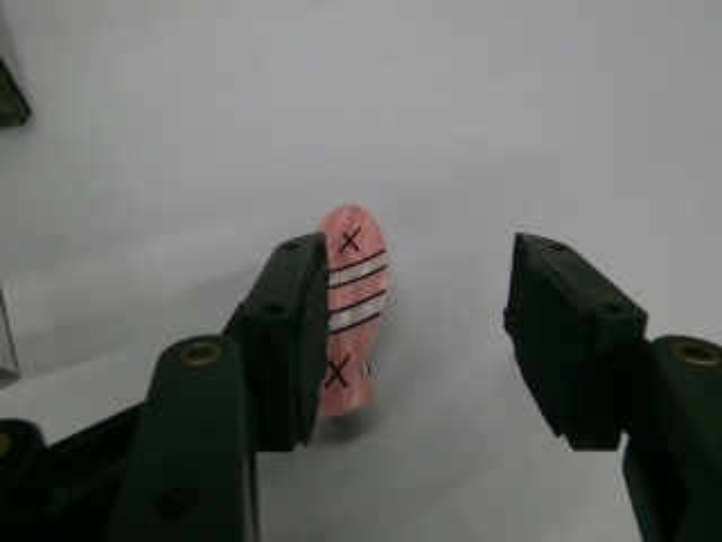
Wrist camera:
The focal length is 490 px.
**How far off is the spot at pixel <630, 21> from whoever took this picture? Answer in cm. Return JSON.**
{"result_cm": 20.6}

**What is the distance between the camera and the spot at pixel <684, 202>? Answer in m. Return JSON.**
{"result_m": 0.164}

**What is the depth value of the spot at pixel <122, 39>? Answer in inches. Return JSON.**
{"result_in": 5.8}

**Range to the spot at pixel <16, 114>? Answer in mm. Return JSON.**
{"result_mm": 128}

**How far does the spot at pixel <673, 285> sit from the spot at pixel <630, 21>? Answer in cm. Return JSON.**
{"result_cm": 12.9}

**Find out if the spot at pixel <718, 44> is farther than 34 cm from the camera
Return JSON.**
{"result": false}

